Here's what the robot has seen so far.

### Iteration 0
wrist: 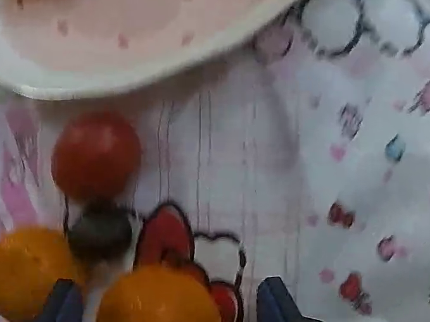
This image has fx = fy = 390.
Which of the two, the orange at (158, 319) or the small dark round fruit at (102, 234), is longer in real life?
The orange.
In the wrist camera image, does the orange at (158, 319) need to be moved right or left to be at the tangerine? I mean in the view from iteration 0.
Left.
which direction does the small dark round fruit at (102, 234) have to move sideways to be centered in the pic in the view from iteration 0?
Right.

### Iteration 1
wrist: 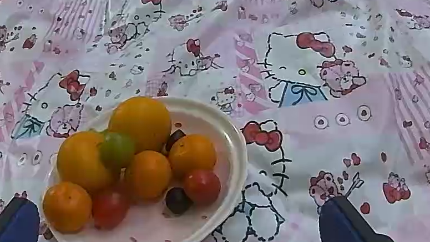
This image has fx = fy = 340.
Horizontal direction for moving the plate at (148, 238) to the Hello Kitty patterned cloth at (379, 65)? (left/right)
Right.
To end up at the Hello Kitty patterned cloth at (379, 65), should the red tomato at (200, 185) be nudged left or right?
Right.
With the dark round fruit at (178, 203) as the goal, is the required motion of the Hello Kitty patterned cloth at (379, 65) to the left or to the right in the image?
Left.
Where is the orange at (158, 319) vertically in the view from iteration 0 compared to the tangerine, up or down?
Down.
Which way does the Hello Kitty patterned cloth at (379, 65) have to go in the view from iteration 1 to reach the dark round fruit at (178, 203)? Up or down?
Down.
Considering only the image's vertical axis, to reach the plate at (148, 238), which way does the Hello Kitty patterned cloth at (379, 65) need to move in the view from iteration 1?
Down.
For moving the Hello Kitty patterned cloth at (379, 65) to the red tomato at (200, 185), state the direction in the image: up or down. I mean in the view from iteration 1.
Down.
